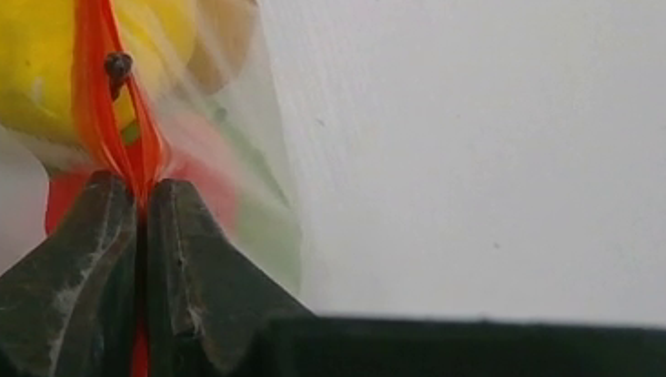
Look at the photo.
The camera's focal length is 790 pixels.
| distance camera to pixel (290, 46) | 16.8 in |
| Euclidean pixel (290, 46)–pixel (255, 104) | 1.7 in |
| farther one between pixel (171, 246) and pixel (344, 10) | pixel (344, 10) |
| pixel (255, 104) distance from viewpoint | 16.0 in |
